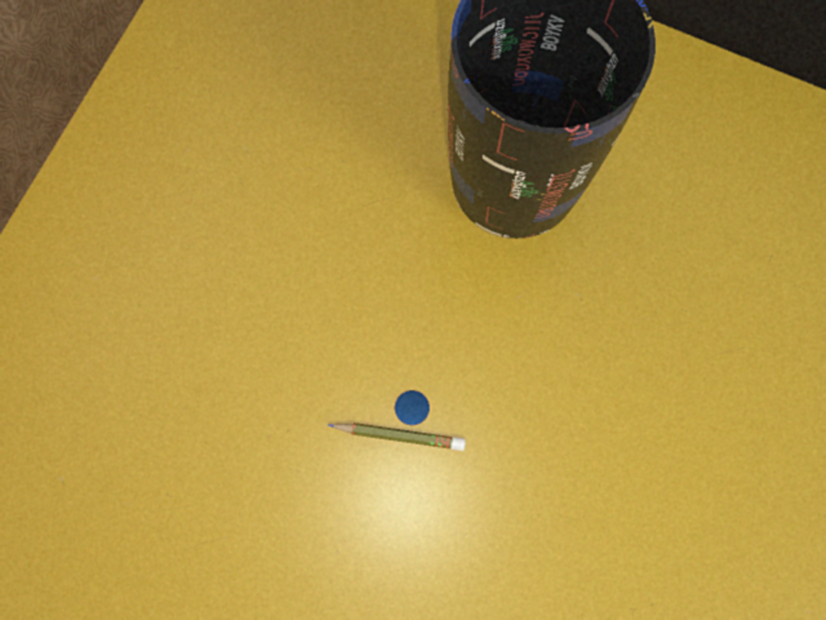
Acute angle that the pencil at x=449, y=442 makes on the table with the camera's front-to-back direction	82 deg
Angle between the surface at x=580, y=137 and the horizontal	90 deg
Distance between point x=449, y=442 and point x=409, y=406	0.039 m
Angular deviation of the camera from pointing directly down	15 deg
